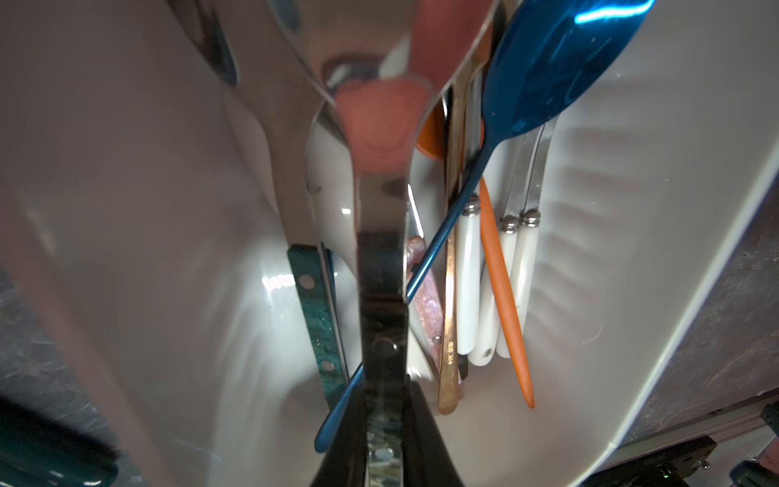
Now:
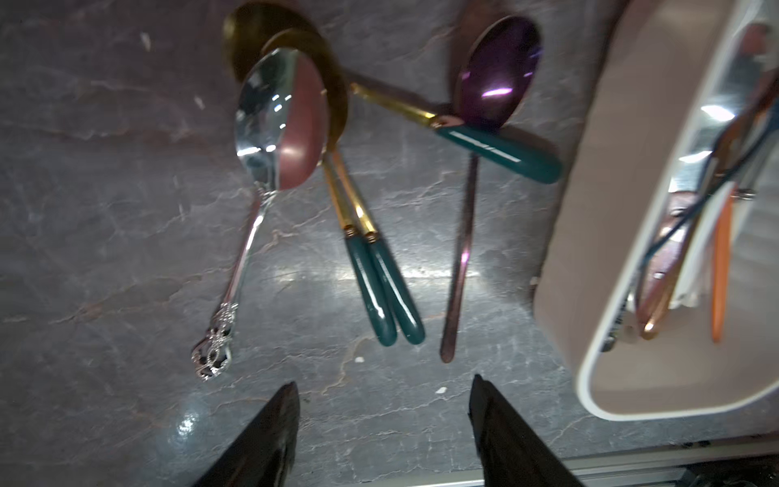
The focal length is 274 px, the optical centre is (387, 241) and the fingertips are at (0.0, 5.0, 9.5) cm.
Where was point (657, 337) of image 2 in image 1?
[456, 409]
